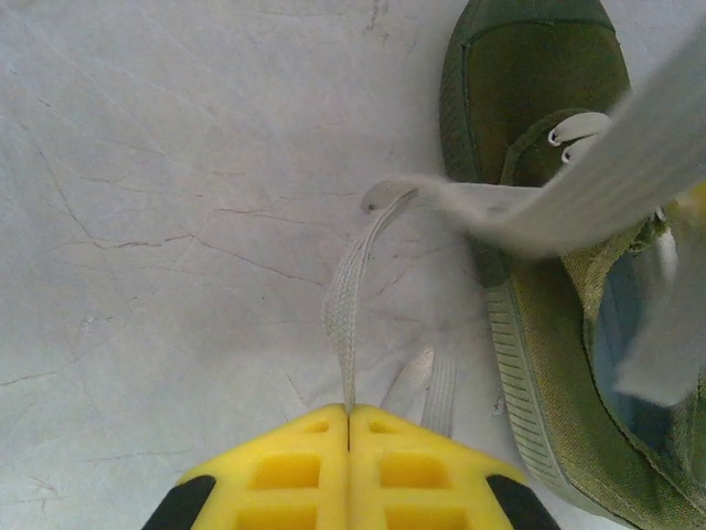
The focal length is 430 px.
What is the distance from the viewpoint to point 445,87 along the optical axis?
0.676 feet

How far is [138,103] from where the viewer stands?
181 mm

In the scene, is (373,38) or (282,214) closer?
(282,214)

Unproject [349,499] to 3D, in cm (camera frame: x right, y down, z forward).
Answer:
(0.0, 3.2, 5.9)

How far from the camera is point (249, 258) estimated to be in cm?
18.6

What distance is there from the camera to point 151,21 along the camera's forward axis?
0.187 meters

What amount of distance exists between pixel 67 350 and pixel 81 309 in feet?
0.052

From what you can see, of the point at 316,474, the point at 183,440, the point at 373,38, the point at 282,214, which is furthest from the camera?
the point at 373,38

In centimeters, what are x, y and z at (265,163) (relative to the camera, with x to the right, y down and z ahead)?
(-3.6, -4.6, 19.3)

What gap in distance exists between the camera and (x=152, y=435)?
0.545ft

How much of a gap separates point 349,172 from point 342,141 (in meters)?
0.015

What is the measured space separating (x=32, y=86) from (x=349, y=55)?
0.448ft

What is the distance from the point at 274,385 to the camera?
0.596ft

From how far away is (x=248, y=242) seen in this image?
0.186 meters

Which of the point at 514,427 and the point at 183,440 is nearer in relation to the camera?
the point at 183,440

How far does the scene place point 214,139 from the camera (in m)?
0.188

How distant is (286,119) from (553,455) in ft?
0.607
